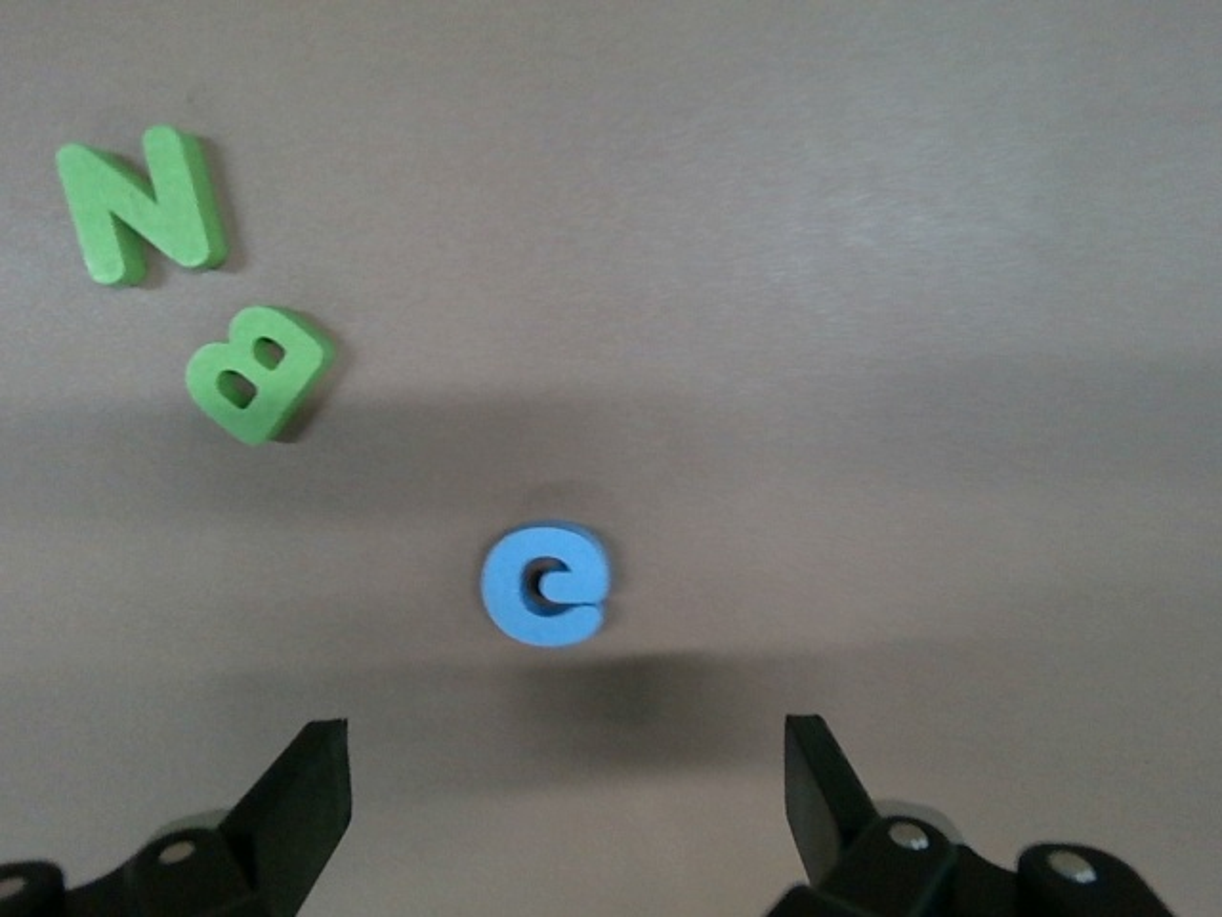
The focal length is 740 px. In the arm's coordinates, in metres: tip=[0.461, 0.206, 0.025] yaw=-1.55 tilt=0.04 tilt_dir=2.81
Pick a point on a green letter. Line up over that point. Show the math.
Green letter: pixel (117, 209)
Spot straight below the gripper: (575, 667)
Offset right in the picture ≈ -0.102 m
Offset up in the picture ≈ 0.118 m
Picture right, in the arm's axes = (cos(yaw), sin(yaw)) = (cos(-1.55), sin(-1.55)) = (0.021, -1.000)
Picture up, in the arm's axes = (-sin(yaw), cos(yaw)) = (1.000, 0.021)
Move = offset right * picture right + offset up * picture up = -0.102 * (0.021, -1.000) + 0.118 * (1.000, 0.021) = (0.116, 0.104) m
Target = tip + move = (0.461, 0.206) + (0.116, 0.104) = (0.577, 0.310) m
Distance to move = sqrt(0.116^2 + 0.104^2) = 0.156 m
Lined up to begin with (within 0.02 m)? 0.156 >= 0.02, so no
